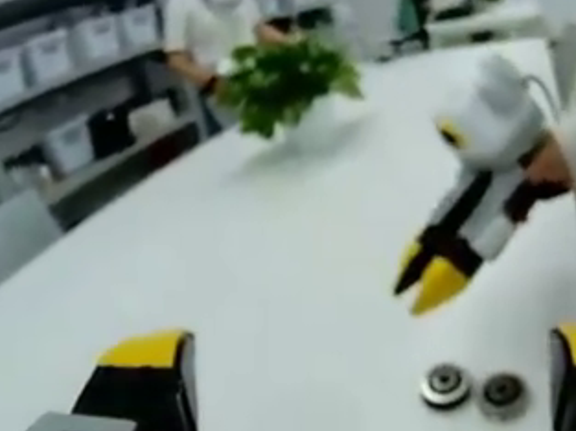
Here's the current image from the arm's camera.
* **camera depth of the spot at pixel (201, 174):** 43.2 inches
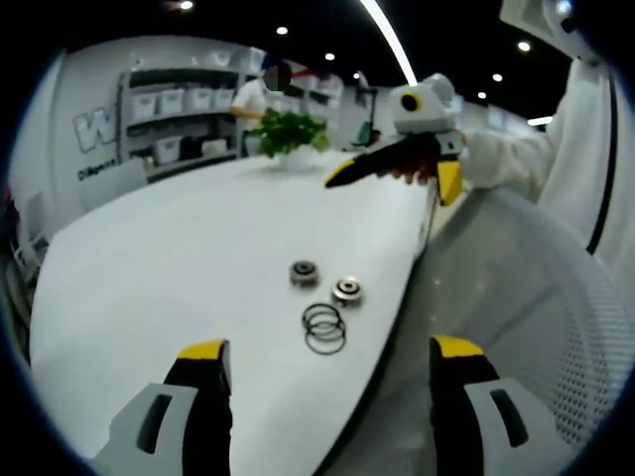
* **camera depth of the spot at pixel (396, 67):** 140.9 inches
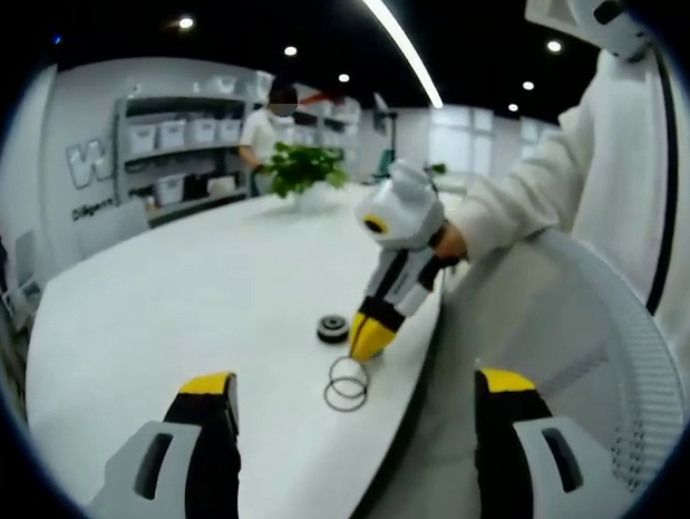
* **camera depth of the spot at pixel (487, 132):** 151.3 inches
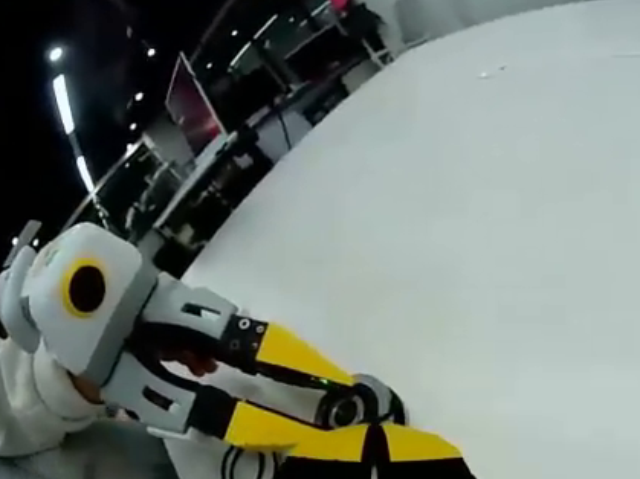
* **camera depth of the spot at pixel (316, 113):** 85.9 inches
